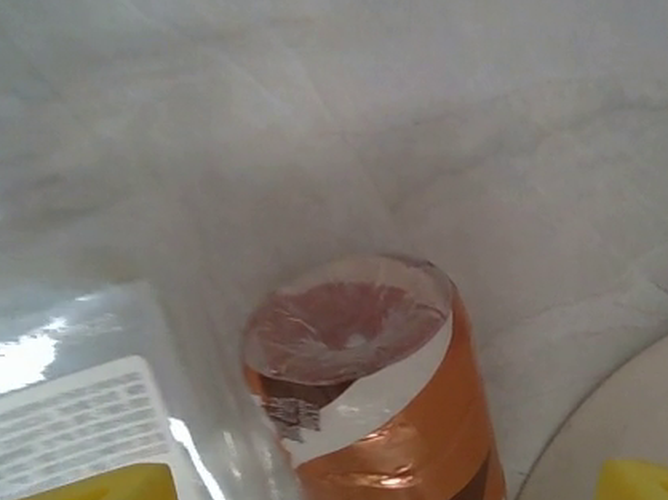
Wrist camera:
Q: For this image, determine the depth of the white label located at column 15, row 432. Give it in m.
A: Roughly 0.130 metres from the viewpoint.
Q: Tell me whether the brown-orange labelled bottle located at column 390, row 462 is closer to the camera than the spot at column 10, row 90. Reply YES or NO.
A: YES
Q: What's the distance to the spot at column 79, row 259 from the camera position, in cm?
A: I'd say 17.6 centimetres.
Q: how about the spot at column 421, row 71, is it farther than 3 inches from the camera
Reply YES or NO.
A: YES
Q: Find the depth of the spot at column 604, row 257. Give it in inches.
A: The depth is 8.5 inches.
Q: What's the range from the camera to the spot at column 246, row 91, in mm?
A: Around 176 millimetres.
